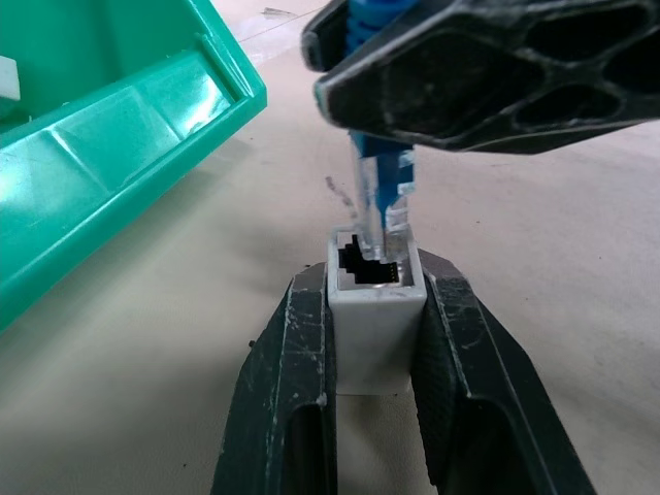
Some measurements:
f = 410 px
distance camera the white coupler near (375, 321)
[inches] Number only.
2.9
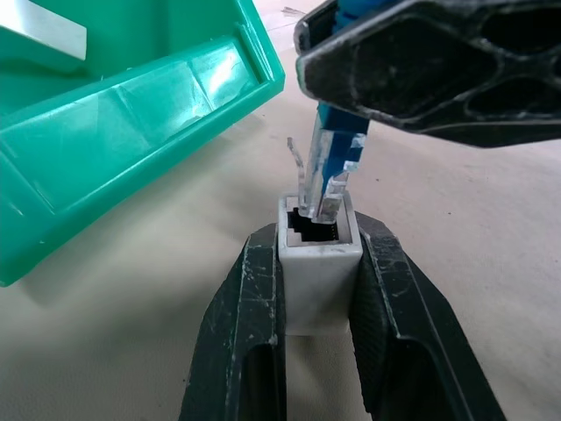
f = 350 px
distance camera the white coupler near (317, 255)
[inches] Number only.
2.8
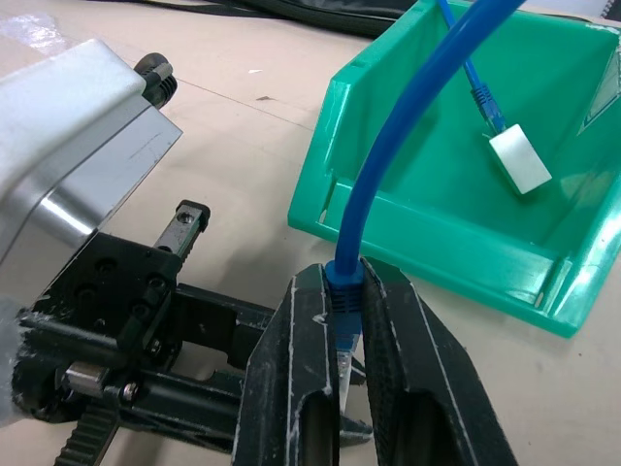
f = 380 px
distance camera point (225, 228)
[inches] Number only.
8.0
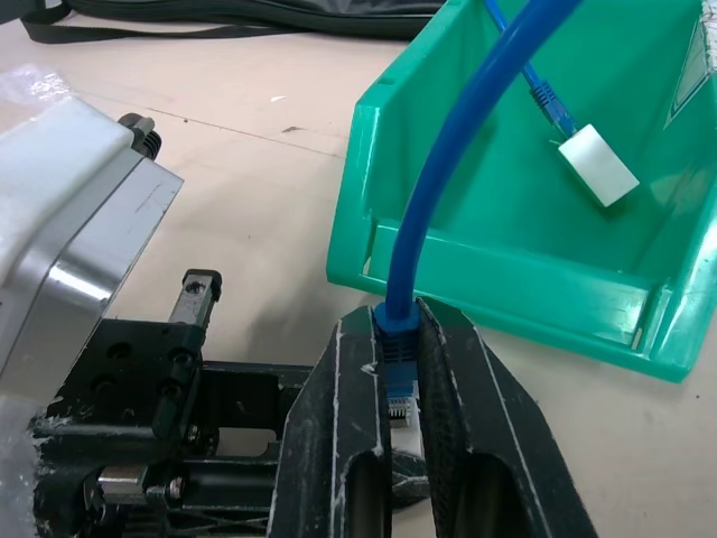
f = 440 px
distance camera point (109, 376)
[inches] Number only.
4.4
